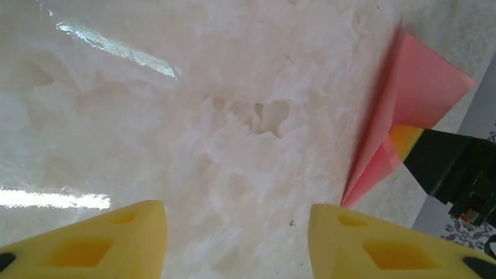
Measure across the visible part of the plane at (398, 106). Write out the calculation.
True span ≈ 15.1 cm
Opposite edges: (349, 173), (437, 54)
Span in pixels = sqrt((437 - 349)^2 + (173 - 54)^2) = 148 px
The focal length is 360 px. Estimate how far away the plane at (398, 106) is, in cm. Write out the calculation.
Distance from the camera = focal length * true span / span in pixels = 360 * 15.1 / 148 = 36.7 cm
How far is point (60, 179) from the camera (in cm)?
15.1
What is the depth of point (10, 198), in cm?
13.9
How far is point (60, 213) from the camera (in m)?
0.156
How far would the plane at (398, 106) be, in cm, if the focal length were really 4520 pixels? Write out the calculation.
Distance from the camera = focal length * true span / span in pixels = 4520 * 15.1 / 148 = 461.2 cm
